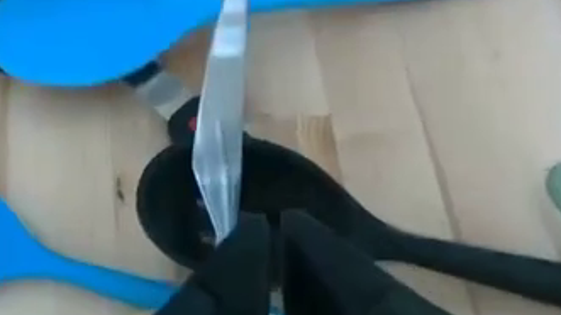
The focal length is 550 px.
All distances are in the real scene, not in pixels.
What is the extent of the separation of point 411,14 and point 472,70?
4.4cm

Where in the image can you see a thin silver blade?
[224, 102]

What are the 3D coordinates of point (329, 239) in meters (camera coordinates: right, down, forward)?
(0.008, 0.013, 0.092)

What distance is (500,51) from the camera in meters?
0.296

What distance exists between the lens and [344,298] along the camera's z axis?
7.1cm

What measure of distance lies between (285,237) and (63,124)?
19.6 cm

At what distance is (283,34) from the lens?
11.35 inches

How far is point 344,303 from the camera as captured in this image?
69 mm

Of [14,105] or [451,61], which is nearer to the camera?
[14,105]

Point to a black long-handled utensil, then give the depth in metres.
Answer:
[394,239], 0.221 metres

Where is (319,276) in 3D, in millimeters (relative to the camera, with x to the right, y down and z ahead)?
(5, 16, 77)

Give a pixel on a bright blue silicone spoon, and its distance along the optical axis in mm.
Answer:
[88,19], 250 mm

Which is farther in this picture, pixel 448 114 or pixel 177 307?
pixel 448 114

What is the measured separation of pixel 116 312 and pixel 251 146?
0.293 feet

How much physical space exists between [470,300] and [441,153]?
68 mm

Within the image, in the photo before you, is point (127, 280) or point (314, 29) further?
point (314, 29)

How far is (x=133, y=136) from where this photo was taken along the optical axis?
0.258m

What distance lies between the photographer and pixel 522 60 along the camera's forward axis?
295 mm

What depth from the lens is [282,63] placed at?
281mm

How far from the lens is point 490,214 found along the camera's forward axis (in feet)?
0.847
